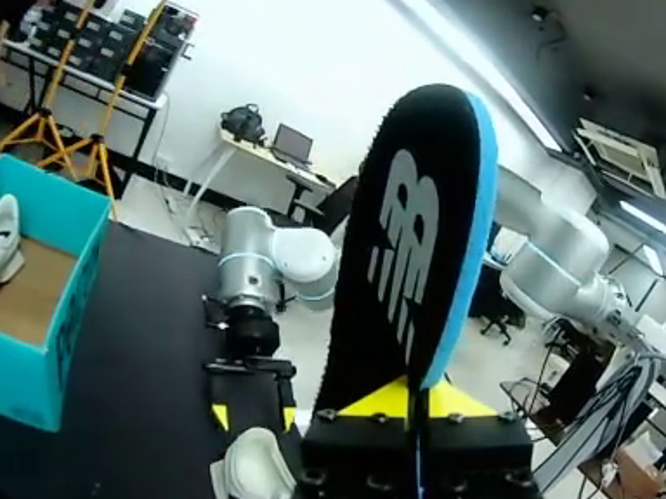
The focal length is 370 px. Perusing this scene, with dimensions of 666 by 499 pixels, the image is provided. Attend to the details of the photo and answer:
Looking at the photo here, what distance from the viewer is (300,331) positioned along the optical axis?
2.338 metres

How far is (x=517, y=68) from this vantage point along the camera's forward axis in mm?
3485

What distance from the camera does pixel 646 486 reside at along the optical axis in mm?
830

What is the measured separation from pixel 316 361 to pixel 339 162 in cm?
219.2

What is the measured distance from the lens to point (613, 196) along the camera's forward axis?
4.854 m

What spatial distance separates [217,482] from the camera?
41.2cm

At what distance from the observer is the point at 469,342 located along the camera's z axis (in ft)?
12.178

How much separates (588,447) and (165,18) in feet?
11.090

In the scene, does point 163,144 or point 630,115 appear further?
point 630,115

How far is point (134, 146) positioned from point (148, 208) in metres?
0.741

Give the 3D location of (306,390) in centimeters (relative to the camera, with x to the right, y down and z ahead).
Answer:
(-16.6, 74.3, 184.6)

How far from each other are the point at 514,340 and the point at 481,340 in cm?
91.4

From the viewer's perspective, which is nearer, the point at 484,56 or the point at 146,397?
the point at 146,397

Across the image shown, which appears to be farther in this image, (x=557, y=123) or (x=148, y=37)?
(x=557, y=123)

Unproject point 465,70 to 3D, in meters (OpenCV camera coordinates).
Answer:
(1.435, -2.088, 3.644)

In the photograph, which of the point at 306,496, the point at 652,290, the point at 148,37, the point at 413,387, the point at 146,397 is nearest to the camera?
the point at 306,496

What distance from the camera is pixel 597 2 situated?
217.0 centimetres

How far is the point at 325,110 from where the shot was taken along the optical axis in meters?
3.398

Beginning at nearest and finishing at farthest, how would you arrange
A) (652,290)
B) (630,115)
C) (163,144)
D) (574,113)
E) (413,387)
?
(413,387) → (163,144) → (630,115) → (574,113) → (652,290)

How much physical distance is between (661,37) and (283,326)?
4002 millimetres

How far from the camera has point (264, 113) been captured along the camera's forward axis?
10.559 feet

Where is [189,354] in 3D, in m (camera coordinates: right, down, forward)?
(-0.274, 0.190, 0.627)

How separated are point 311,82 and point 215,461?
334.2 centimetres
